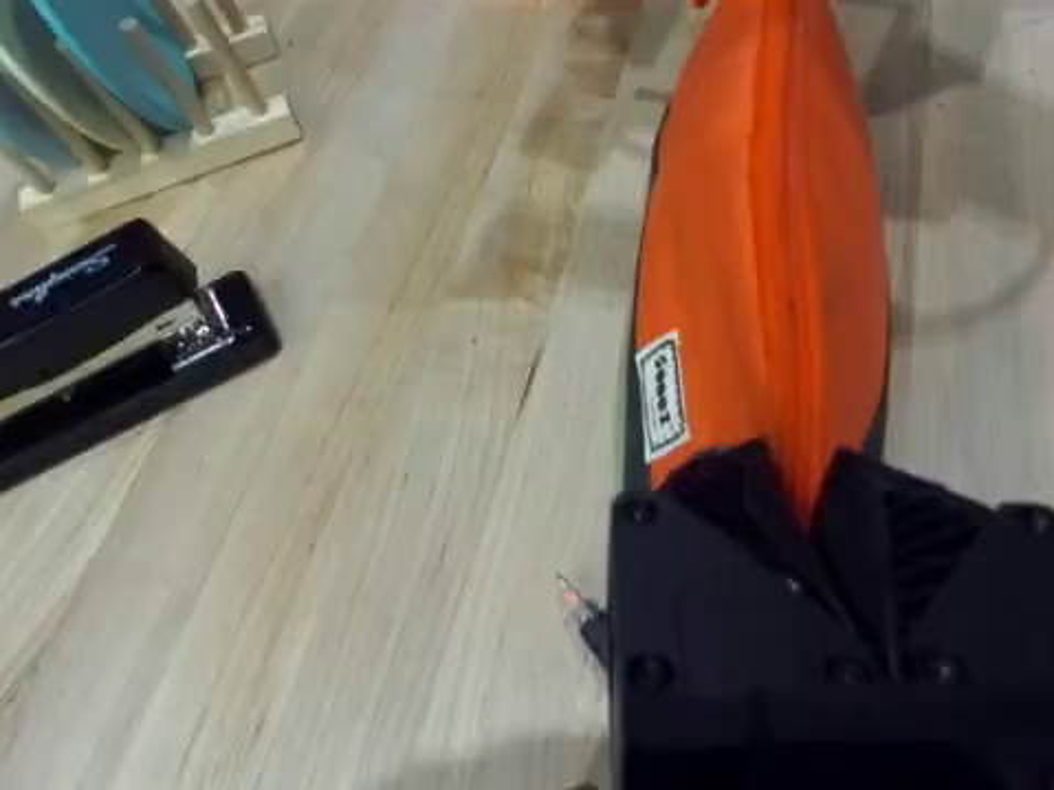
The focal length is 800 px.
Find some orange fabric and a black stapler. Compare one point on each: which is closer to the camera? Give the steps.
Orange fabric: pixel (762, 276), depth ≈ 19.7 cm
Black stapler: pixel (106, 291), depth ≈ 26.8 cm
Compare the depths: 19.7 < 26.8
Closer to the camera: orange fabric
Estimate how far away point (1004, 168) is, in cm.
32.6
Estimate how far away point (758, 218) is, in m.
0.20
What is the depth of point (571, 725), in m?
0.24
